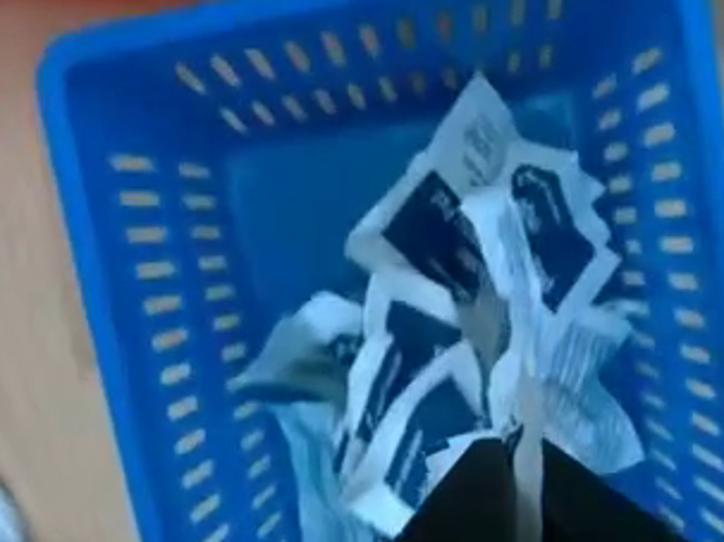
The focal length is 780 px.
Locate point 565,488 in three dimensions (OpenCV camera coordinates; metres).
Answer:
(0.023, 0.024, 0.083)

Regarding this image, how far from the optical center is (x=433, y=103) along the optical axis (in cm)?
18.1

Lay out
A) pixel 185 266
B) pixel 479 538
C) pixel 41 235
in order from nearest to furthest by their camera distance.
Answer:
pixel 479 538
pixel 185 266
pixel 41 235

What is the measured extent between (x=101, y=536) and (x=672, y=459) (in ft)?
0.475

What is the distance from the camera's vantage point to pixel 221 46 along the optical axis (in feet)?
0.470

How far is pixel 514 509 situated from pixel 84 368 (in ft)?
0.491

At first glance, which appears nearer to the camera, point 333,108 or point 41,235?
point 333,108

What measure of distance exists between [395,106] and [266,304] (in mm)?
56

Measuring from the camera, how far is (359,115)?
0.182 metres

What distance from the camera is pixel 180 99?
0.527 ft

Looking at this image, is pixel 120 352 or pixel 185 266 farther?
pixel 185 266

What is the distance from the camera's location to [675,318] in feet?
0.486

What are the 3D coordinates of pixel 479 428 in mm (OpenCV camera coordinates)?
(24, 33, 156)

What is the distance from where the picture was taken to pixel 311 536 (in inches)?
7.36

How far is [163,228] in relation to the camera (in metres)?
0.162

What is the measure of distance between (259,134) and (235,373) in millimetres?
56

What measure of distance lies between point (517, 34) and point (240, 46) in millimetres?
54

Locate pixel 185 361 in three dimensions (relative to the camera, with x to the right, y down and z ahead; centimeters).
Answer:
(-3.6, 1.9, 16.0)

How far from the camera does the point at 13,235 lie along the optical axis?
0.203m

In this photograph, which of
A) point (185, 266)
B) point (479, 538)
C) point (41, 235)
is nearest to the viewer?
point (479, 538)

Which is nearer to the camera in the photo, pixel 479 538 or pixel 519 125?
pixel 479 538

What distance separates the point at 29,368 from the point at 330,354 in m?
0.089

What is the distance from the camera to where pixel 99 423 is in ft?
0.663
